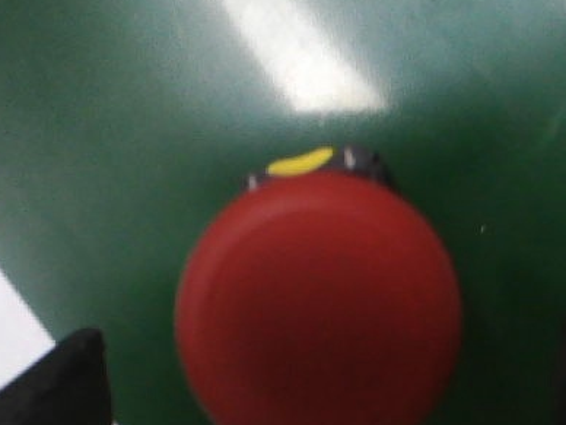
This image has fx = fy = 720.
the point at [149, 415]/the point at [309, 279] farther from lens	the point at [149, 415]
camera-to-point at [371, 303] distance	11.4 centimetres
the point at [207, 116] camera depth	16.9 centimetres
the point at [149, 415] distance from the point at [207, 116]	7.2 centimetres
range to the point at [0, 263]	17.7 centimetres
